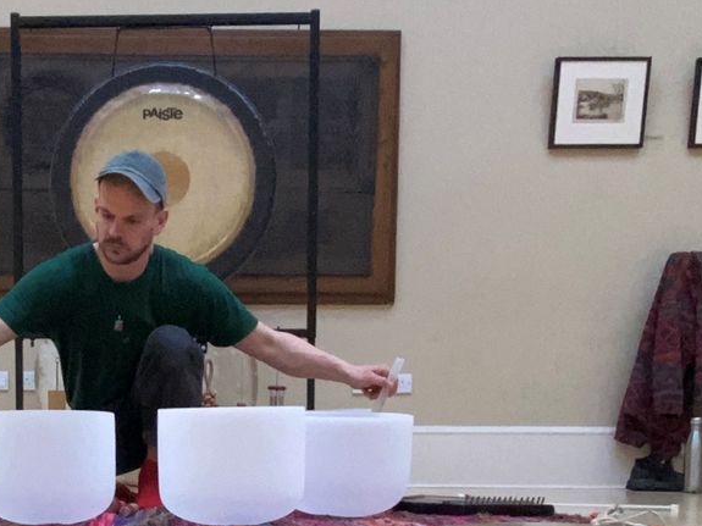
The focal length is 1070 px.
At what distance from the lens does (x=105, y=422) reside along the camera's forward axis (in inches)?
69.8

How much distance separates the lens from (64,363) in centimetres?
221

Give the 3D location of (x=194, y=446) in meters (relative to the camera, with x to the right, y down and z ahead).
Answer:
(-0.26, 0.30, 1.76)

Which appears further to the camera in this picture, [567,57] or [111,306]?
[567,57]

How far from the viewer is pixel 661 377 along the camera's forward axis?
140 inches

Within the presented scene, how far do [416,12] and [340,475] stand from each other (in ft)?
6.65

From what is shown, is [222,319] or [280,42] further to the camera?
[280,42]

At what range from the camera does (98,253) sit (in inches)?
83.2

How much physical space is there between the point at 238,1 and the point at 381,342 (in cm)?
122

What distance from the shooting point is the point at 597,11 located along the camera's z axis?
367 centimetres

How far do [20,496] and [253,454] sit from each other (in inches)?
15.9

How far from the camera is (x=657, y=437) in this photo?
3603 mm

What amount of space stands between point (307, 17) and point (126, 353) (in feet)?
2.86

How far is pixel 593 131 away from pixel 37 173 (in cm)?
184

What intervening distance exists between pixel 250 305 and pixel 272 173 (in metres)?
1.06

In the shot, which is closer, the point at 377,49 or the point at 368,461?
the point at 368,461

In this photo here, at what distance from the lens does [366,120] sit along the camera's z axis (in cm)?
356

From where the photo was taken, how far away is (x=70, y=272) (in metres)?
2.11

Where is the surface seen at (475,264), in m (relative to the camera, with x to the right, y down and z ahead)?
(0.40, 0.00, 3.65)

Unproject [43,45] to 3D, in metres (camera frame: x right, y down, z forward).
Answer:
(-0.99, -0.70, 3.34)

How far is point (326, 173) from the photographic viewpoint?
355 centimetres
